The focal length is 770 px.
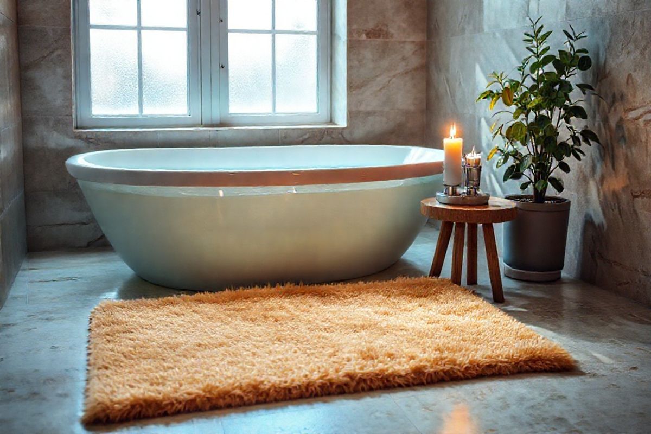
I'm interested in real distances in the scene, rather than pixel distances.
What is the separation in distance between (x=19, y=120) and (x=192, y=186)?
1.50m

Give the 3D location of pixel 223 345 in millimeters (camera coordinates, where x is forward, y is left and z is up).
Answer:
(2385, 317, -401)

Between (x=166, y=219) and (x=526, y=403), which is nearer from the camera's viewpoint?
(x=526, y=403)

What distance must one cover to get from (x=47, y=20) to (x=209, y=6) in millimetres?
894

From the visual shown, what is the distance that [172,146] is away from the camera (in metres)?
4.23

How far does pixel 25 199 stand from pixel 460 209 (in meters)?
2.30

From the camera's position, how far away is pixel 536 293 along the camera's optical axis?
314 cm

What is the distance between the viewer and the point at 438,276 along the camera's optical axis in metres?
3.26

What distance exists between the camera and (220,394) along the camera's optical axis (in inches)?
79.7

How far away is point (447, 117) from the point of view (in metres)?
4.41

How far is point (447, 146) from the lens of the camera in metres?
3.10

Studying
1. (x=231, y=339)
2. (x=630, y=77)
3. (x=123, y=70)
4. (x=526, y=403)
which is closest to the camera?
(x=526, y=403)

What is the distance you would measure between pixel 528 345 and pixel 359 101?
8.13 feet

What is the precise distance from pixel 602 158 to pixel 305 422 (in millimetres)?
1875

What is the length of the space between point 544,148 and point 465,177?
391 millimetres

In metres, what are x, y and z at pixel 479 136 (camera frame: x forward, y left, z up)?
(4.04, -0.81, 0.42)

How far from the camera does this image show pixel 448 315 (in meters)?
2.72

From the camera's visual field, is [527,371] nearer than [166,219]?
Yes

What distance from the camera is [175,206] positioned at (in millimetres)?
2926

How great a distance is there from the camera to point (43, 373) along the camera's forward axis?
7.36ft

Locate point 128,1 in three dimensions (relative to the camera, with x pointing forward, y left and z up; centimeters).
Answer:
(422, 108, 119)

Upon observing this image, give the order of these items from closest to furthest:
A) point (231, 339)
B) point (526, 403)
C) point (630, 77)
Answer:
point (526, 403)
point (231, 339)
point (630, 77)

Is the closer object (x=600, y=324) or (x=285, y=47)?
(x=600, y=324)
